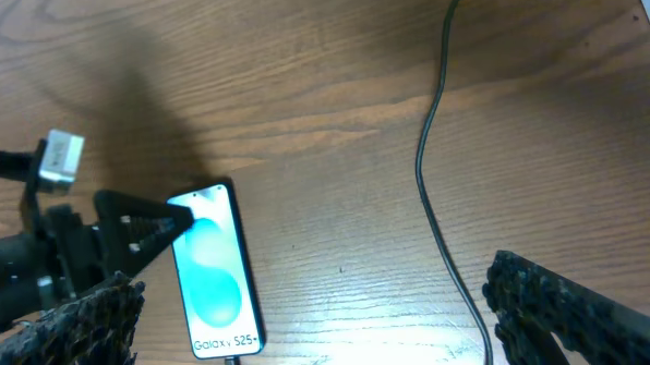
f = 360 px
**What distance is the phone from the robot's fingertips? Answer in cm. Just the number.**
25.7

